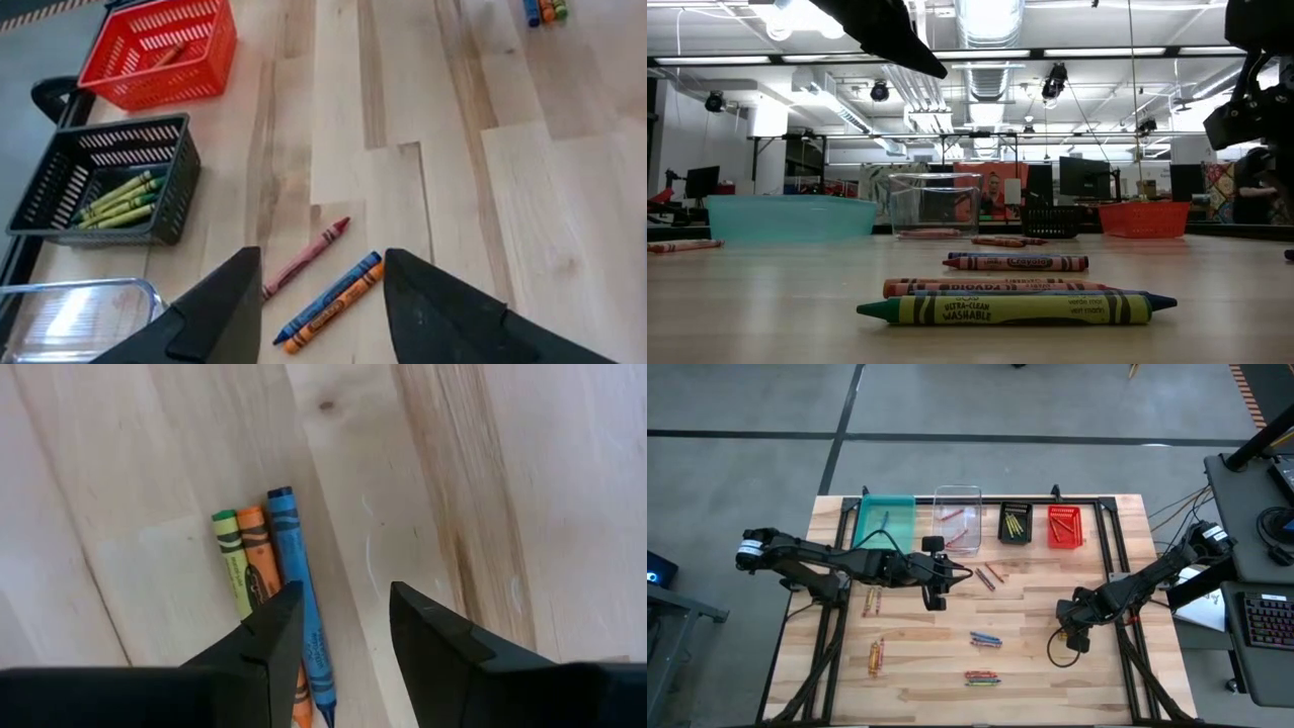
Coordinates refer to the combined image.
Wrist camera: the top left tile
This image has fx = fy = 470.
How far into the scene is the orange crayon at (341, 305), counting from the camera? 31.2 centimeters
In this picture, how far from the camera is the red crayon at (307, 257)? 33.9 centimeters
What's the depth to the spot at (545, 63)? 37.7 centimeters
